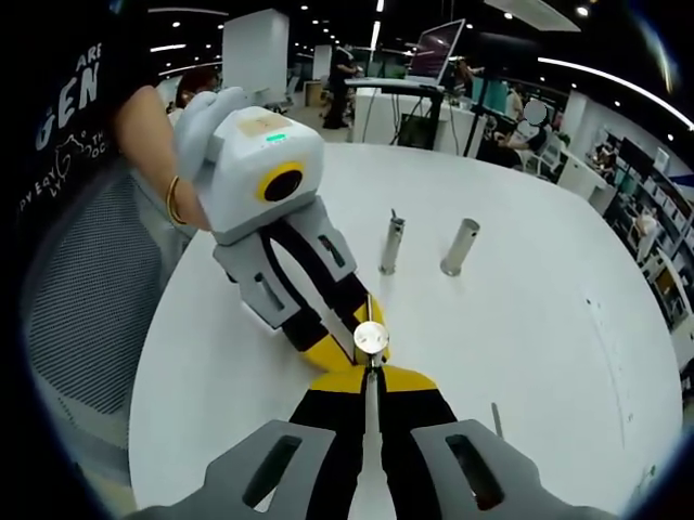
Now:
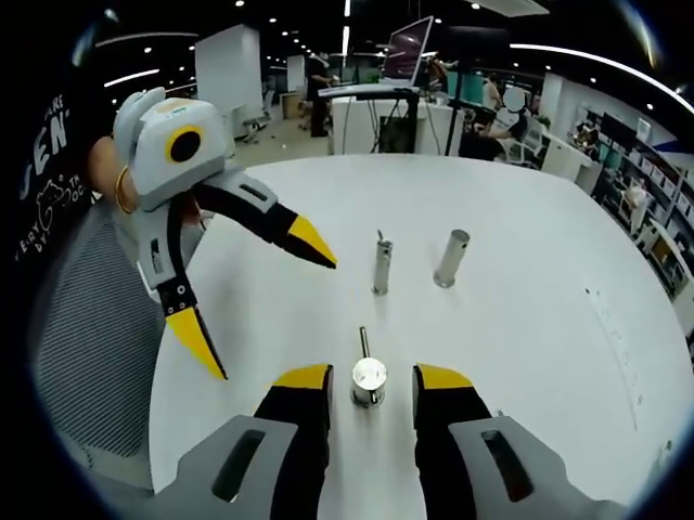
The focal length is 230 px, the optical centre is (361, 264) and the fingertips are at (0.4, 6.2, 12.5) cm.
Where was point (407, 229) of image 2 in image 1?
[419, 217]
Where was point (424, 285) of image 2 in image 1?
[430, 270]
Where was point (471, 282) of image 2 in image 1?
[476, 273]
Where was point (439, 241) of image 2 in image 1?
[449, 234]
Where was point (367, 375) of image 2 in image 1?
[368, 338]
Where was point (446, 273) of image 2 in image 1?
[453, 261]
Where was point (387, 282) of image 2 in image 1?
[395, 262]
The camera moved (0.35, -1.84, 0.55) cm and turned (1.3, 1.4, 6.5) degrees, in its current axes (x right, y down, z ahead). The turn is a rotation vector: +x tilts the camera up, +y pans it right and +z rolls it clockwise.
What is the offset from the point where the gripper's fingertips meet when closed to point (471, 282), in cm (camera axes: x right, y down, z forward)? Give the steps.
Match in image 1: (476, 273)
Lens distortion: too large to triangulate
Depth ≈ 24.2 cm
Right of the camera ≈ 12.5 cm
Down from the camera ≈ 2.0 cm
From the fingertips = (right, down, depth) − fingertips = (12.5, 2.0, 24.2) − (0.4, 6.2, 12.5) = (12.1, -4.2, 11.7) cm
Between the fingers? no
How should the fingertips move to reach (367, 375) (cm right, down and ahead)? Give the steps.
Match in image 1: (368, 338)
Lens distortion: too large to triangulate
Depth ≈ 11.4 cm
Right of the camera ≈ 0.3 cm
Down from the camera ≈ 6.0 cm
From the fingertips = (right, down, depth) − fingertips = (0.3, 6.0, 11.4) − (0.4, 6.2, 12.5) = (-0.1, -0.2, -1.1) cm
Between the fingers? yes
